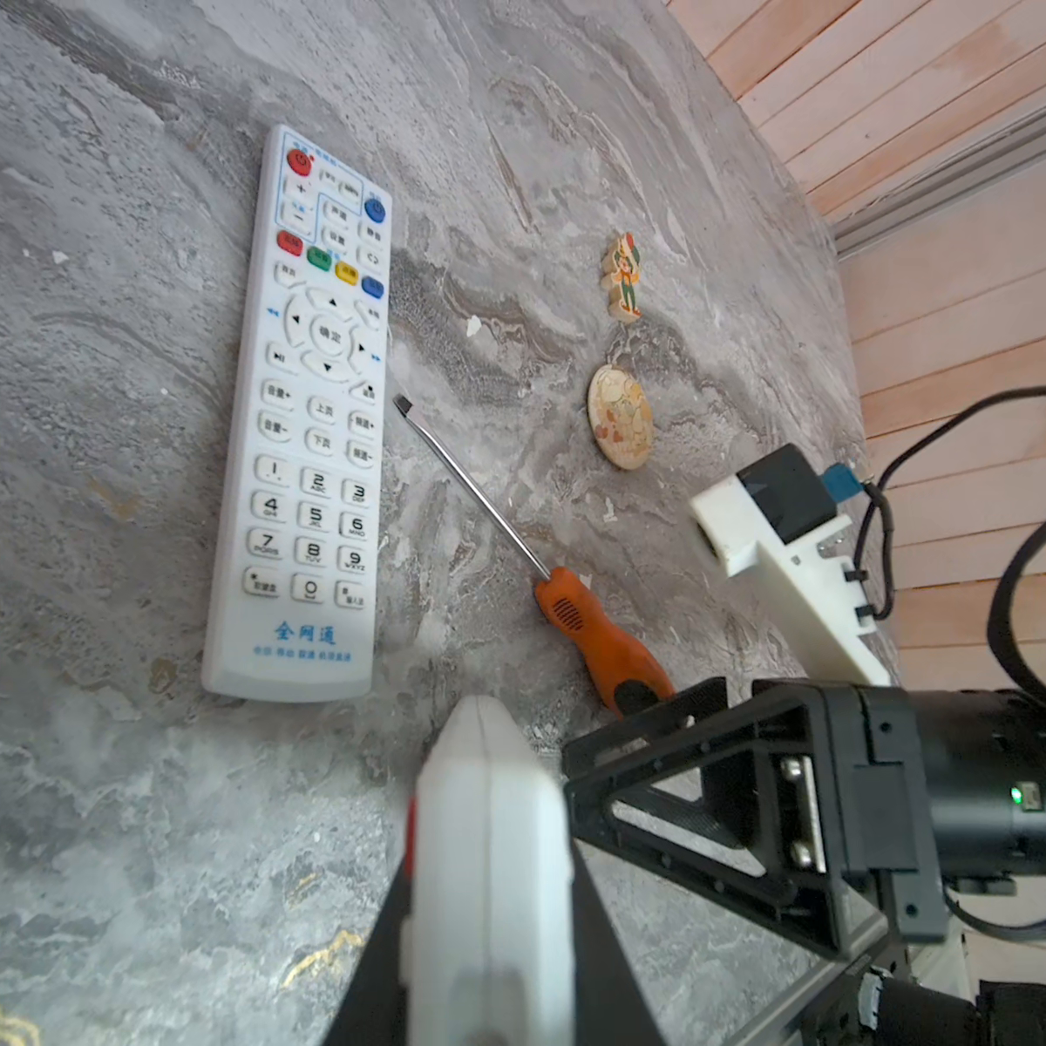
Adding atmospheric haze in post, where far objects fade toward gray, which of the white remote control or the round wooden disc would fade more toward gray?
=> The round wooden disc
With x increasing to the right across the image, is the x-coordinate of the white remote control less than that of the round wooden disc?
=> Yes
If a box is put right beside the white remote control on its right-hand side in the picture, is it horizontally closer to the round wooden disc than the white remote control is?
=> Yes
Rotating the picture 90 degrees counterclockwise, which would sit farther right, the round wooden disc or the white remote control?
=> The white remote control
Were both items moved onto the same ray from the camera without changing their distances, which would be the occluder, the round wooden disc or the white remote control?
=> The white remote control
